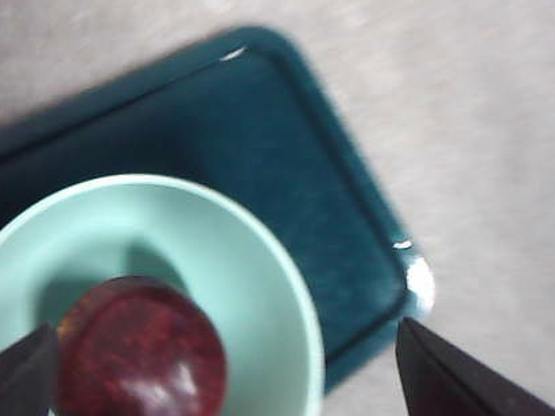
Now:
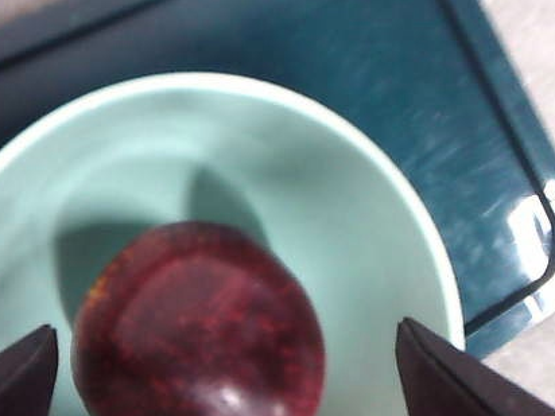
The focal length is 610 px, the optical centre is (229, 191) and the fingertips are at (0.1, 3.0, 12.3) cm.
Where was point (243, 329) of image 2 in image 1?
[168, 344]
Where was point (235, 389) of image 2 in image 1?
[164, 386]
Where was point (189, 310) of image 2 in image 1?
[130, 334]
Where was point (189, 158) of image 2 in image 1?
[127, 230]
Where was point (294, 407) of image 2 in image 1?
[206, 398]
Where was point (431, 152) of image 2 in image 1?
[307, 220]
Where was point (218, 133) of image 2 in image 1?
[148, 213]
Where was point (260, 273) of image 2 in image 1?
[179, 308]
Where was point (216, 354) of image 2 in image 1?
[150, 362]
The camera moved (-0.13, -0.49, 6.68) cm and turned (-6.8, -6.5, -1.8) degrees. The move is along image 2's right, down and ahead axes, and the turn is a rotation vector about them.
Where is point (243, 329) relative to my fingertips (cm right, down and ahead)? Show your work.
In image 1: (168, 344)
Lens distortion: small
With the camera's turn undone = (168, 344) rotated by (6.8, 6.5, 1.8) degrees = (235, 267)
Shift in y = 267 − 329 = -62 px
Pixels from centre = 267 − 191 = 76 px
Depth = (focal length × move down − pixels from centre × move ahead) / shift = (610 × (-0.49) − 76 × 6.68) / (-62) = (-298.9 − 507.68) / (-62) = -806.58 / (-62) = 13.0 cm
Right of the camera = (x − centre x) × depth / focal length = (243 − 229) × 13.0 / 610 = 0.3 cm
Down from the camera = (y − centre y) × depth / focal length = (329 − 191) × 13.0 / 610 = 2.9 cm
From the fingertips = (right, down, depth) − fingertips = (0.3, 2.9, 13.0) − (0.1, 3.0, 12.3) = (0.2, -0.1, 0.7) cm
Between the fingers? maybe
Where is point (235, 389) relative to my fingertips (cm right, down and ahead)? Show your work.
In image 1: (164, 386)
Lens distortion: small
With the camera's turn undone = (164, 386) rotated by (6.8, 6.5, 1.8) degrees = (230, 307)
Shift in y = 307 − 389 = -82 px
Pixels from centre = 307 − 191 = 116 px
Depth = (focal length × move down − pixels from centre × move ahead) / shift = (610 × (-0.49) − 116 × 6.68) / (-82) = (-298.9 − 774.88) / (-82) = -1073.78 / (-82) = 13.1 cm
Right of the camera = (x − centre x) × depth / focal length = (235 − 229) × 13.1 / 610 = 0.1 cm
Down from the camera = (y − centre y) × depth / focal length = (389 − 191) × 13.1 / 610 = 4.3 cm
From the fingertips = (right, down, depth) − fingertips = (0.1, 4.3, 13.1) − (0.1, 3.0, 12.3) = (0.0, 1.3, 0.8) cm
Between the fingers? maybe
